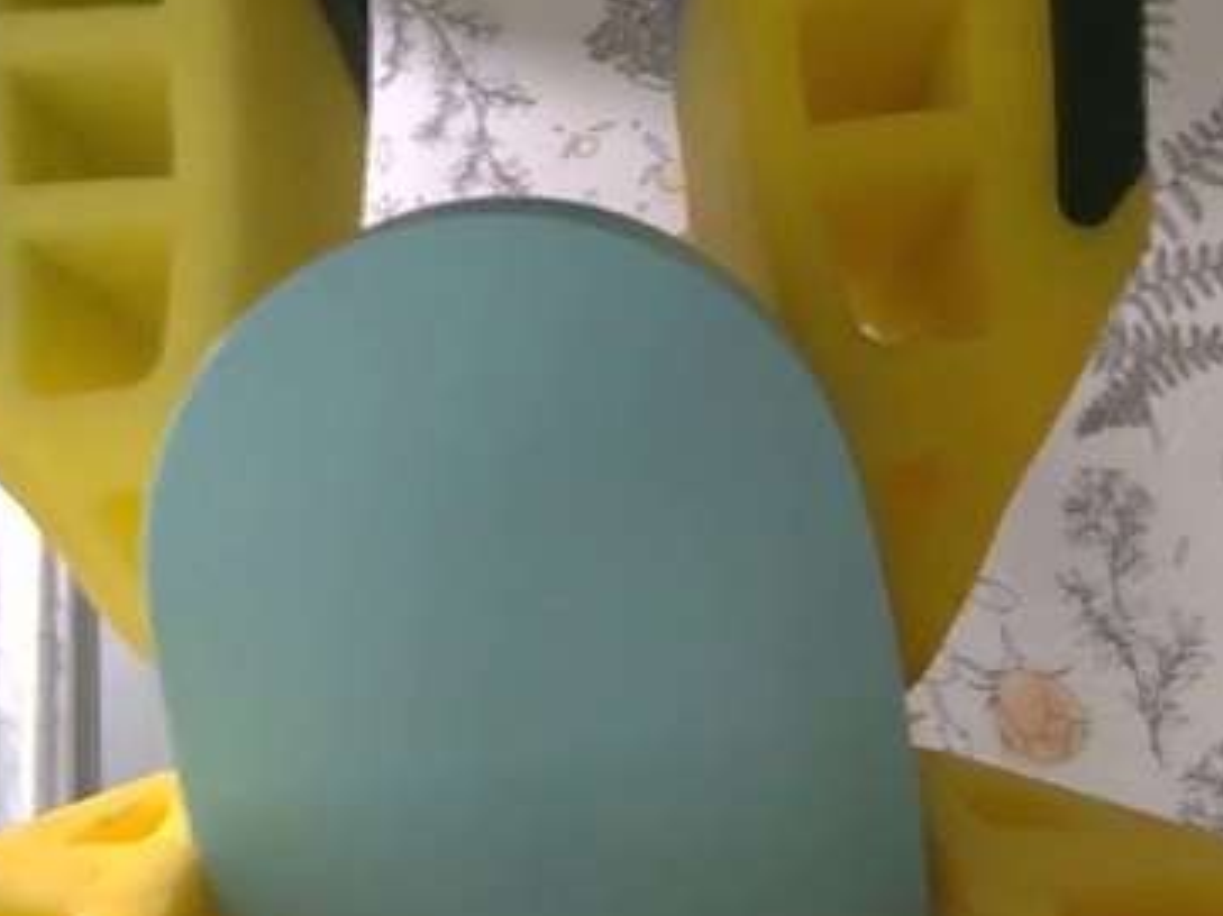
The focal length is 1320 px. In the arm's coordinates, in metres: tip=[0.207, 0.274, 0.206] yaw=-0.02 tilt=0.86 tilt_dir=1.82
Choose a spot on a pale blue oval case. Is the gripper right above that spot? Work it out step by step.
Pale blue oval case: pixel (523, 631)
Spot straight below the gripper: (568, 820)
Offset right in the picture ≈ 0.007 m (measured in the arm's xy plane; from this camera angle, the point appears left of the landing spot)
Offset up in the picture ≈ 0.009 m
Picture right, in the arm's axes = (cos(yaw), sin(yaw)) = (cos(-0.02), sin(-0.02)) = (1.000, -0.020)
Picture up, in the arm's axes = (-sin(yaw), cos(yaw)) = (0.020, 1.000)
Move = offset right × picture right + offset up × picture up = 0.007 × (1.000, -0.020) + 0.009 × (0.020, 1.000) = (0.007, 0.009) m
Target = tip + move = (0.207, 0.274) + (0.007, 0.009) = (0.214, 0.283) m
Distance to move = √(0.007² + 0.009²) = 0.011 m
Lined up (within 0.02 m)? 0.011 < 0.02, so yes
